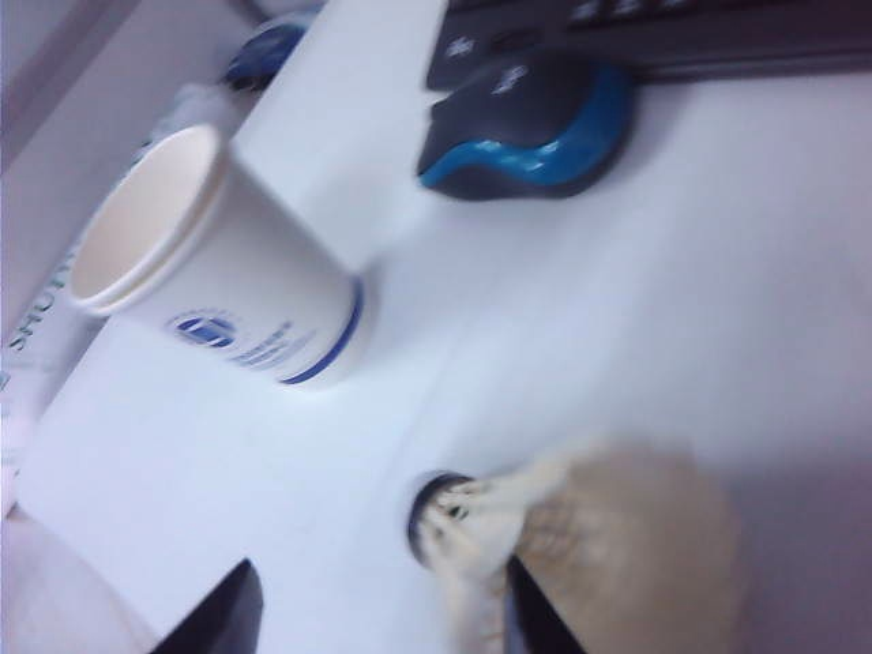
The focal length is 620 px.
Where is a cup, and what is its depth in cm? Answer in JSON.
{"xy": [188, 251], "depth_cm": 18.4}
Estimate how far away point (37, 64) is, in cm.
55.4
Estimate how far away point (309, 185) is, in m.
0.358
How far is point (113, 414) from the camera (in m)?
0.351
